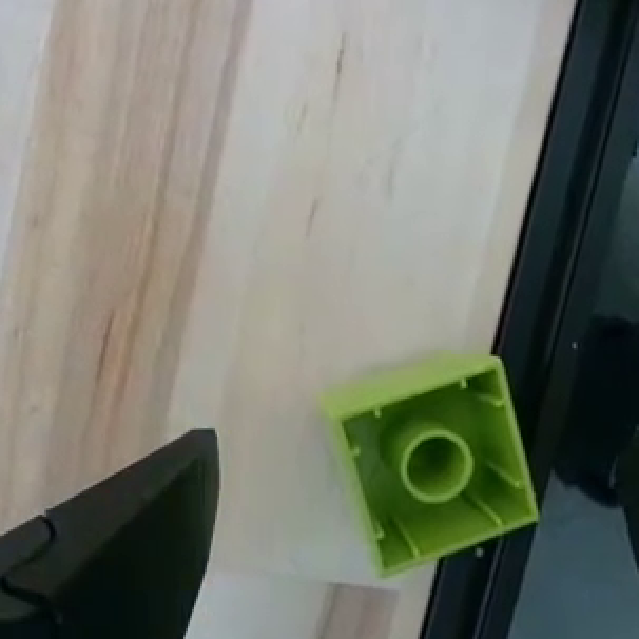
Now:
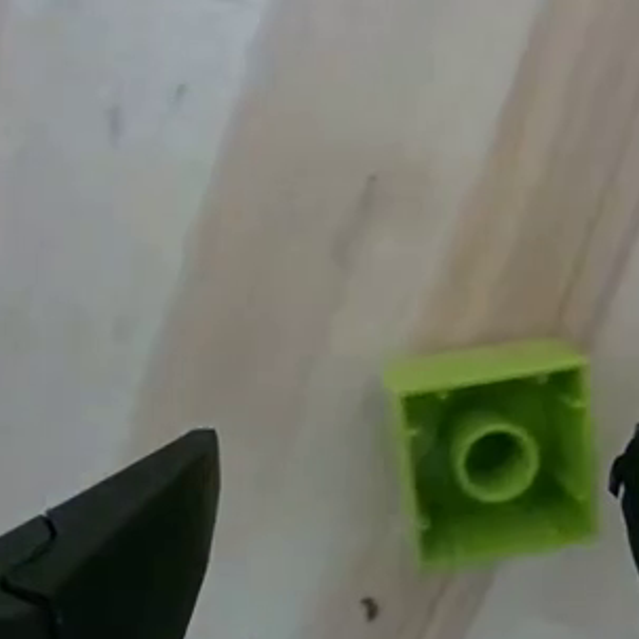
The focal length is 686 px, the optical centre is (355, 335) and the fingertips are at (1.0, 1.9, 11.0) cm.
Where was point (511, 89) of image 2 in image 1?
[52, 33]
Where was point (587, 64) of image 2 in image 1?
[128, 1]
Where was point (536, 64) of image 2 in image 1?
[74, 6]
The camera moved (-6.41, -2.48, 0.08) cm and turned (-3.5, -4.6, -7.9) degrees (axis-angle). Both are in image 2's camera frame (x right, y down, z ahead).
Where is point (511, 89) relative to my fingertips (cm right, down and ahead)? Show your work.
Match in image 1: (52, 33)
Lens distortion: small
Without the rotation = (52, 33) rotated by (3.5, 4.6, 7.9) degrees = (154, -44)
Shift in x = 154 - 511 = -357 px
Pixels from centre = 154 - 355 = -201 px
Depth = (focal length * move right - pixels from centre * move ahead) / shift = (686 * (-6.41) - (-201) * 0.08) / (-357) = (-4397.26 - (-16.08)) / (-357) = -4381.18 / (-357) = 12.3 cm
Right of the camera = (x - centre x) * depth / focal length = (511 - 355) * 12.3 / 686 = 2.8 cm
Down from the camera = (y - centre y) * depth / focal length = (89 - 335) * 12.3 / 686 = -4.4 cm
From the fingertips = (right, down, depth) - fingertips = (2.8, -4.4, 12.3) - (1.0, 1.9, 11.0) = (1.8, -6.3, 1.3) cm
Between the fingers? no
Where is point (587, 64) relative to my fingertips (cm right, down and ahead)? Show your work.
Match in image 1: (128, 1)
Lens distortion: small
Without the rotation = (128, 1) rotated by (3.5, 4.6, 7.9) degrees = (232, -70)
Shift in x = 232 - 587 = -355 px
Pixels from centre = 232 - 355 = -123 px
Depth = (focal length * move right - pixels from centre * move ahead) / shift = (686 * (-6.41) - (-123) * 0.08) / (-355) = (-4397.26 - (-9.84)) / (-355) = -4387.42 / (-355) = 12.4 cm
Right of the camera = (x - centre x) * depth / focal length = (587 - 355) * 12.4 / 686 = 4.2 cm
Down from the camera = (y - centre y) * depth / focal length = (64 - 335) * 12.4 / 686 = -4.9 cm
From the fingertips = (right, down, depth) - fingertips = (4.2, -4.9, 12.4) - (1.0, 1.9, 11.0) = (3.2, -6.8, 1.4) cm
Between the fingers? no
